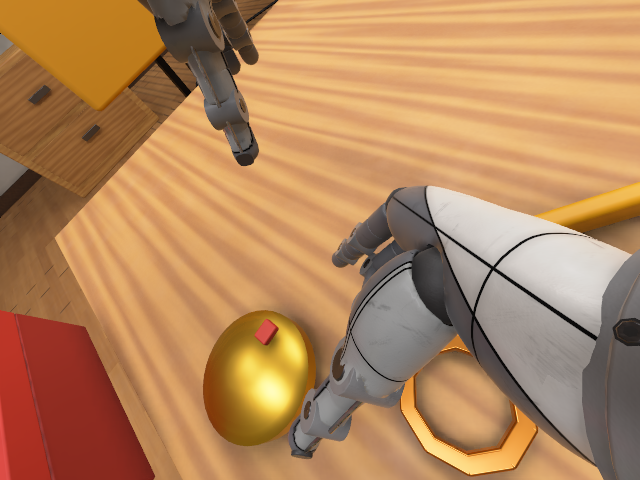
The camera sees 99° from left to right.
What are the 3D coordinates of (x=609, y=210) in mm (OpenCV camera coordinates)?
(229, -23, 218)

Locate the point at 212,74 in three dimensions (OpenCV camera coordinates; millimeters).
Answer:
(-54, -84, 140)

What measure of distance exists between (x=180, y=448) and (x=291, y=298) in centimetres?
19.3

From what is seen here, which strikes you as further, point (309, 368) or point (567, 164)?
point (567, 164)

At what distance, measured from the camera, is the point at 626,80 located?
0.296m

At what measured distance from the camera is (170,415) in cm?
31.4

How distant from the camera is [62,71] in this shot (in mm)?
904

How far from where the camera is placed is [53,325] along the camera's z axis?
39.6cm

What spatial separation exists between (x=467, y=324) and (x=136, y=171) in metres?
0.746

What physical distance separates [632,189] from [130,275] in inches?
24.44

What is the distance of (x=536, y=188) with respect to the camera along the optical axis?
0.279m

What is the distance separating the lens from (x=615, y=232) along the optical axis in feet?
0.778

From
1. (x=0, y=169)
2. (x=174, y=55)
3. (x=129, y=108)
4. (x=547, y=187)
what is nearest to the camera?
(x=174, y=55)

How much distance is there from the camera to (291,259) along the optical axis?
0.352 meters

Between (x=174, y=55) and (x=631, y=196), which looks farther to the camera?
(x=631, y=196)

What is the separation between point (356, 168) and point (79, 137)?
286.1 centimetres

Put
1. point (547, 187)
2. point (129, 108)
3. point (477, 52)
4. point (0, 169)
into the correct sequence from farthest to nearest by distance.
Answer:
point (0, 169) → point (129, 108) → point (477, 52) → point (547, 187)

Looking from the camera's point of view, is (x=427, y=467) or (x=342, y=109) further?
(x=342, y=109)

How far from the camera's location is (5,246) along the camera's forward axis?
262.4 cm

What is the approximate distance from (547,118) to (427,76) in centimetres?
17.8

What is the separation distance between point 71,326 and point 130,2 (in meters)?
1.135

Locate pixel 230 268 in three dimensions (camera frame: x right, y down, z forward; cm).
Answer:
(-12.5, 4.0, 38.4)

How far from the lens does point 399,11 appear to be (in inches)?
20.78
